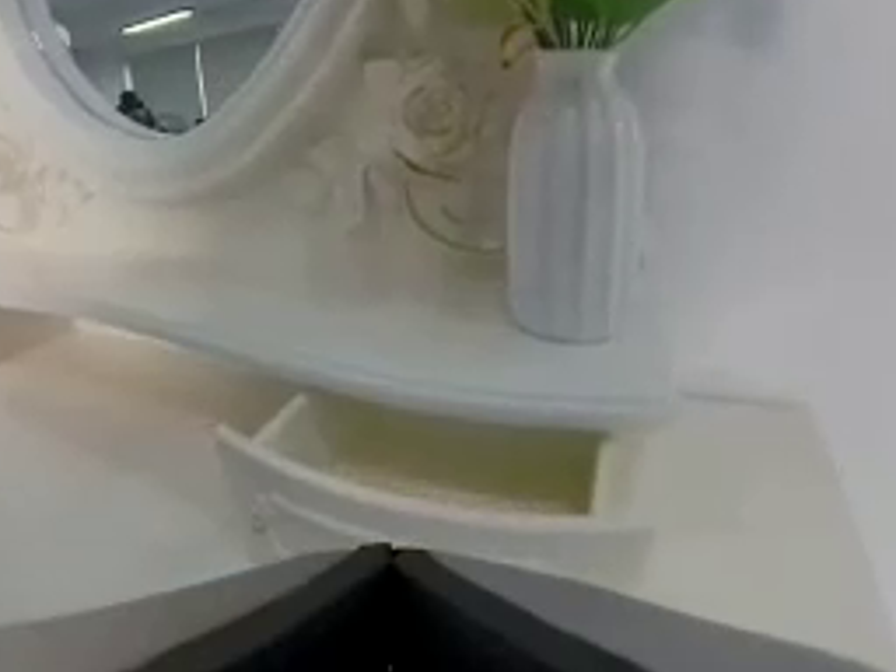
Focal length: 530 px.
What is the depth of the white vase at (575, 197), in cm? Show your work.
Physical size ≈ 6.0 cm
Edge pixels: (505, 197), (645, 197)
Size in the image = 645 − 505 = 140 px
Distance = focal length × physical size / size in the image = 530 × 6.0 / 140 = 22.7 cm
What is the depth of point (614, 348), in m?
0.23
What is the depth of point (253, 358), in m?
0.26
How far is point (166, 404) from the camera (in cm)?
38.2
